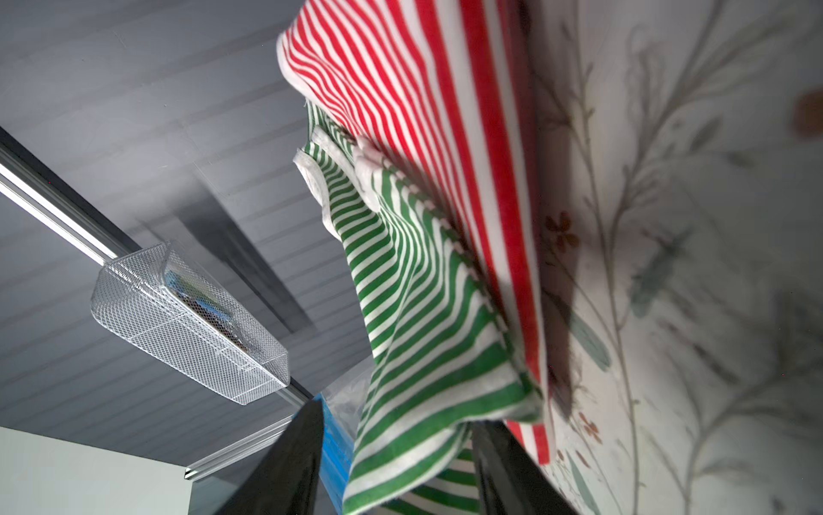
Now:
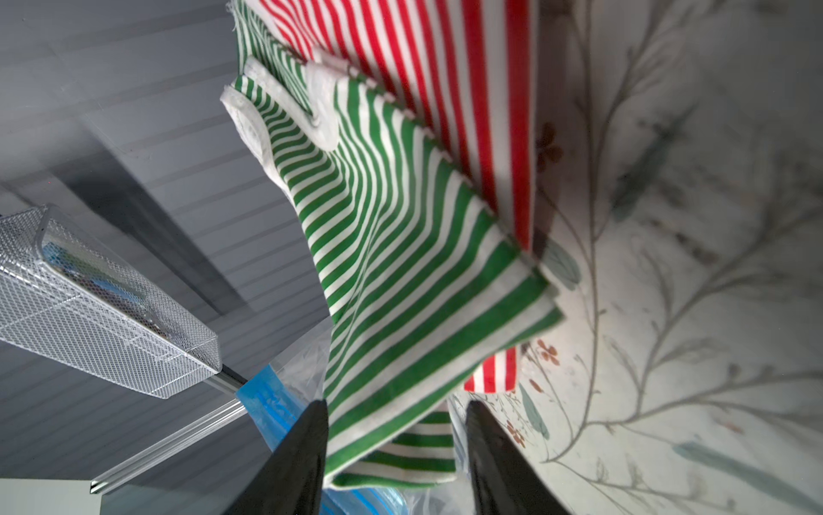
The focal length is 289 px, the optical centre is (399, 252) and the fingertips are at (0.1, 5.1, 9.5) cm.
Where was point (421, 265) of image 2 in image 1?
[434, 333]
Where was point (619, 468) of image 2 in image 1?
out of view
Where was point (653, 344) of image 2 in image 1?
[690, 451]
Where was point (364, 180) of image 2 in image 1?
[404, 239]
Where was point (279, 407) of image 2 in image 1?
[327, 436]
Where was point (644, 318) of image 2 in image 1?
[677, 421]
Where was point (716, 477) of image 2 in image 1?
out of view
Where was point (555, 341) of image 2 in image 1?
[595, 418]
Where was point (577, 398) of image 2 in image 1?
[624, 485]
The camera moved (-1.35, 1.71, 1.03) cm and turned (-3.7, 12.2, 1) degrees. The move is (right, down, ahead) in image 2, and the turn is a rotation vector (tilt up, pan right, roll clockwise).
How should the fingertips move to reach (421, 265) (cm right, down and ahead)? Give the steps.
Same point in image 1: (434, 333)
Lens distortion: small, but non-square pixels can throw off triangulation
Estimated depth ≈ 9.5 cm
Right of the camera = (x − centre x) × depth ÷ focal length = (421 − 399) × 9.5 ÷ 289 = 0.7 cm
Down from the camera = (y − centre y) × depth ÷ focal length = (265 − 252) × 9.5 ÷ 289 = 0.4 cm
From the fingertips = (right, down, depth) − fingertips = (0.7, 0.4, 9.5) − (0.1, 5.1, 9.5) = (0.6, -4.7, 0.0) cm
Between the fingers? no
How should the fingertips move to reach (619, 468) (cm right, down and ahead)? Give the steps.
Same point in image 1: out of view, so can't triangulate
Estimated depth ≈ 11.6 cm
Right of the camera ≈ 8.9 cm
Down from the camera ≈ 8.1 cm
From the fingertips = (right, down, depth) − fingertips = (8.9, 8.1, 11.6) − (0.1, 5.1, 9.5) = (8.8, 3.0, 2.1) cm
Between the fingers? no
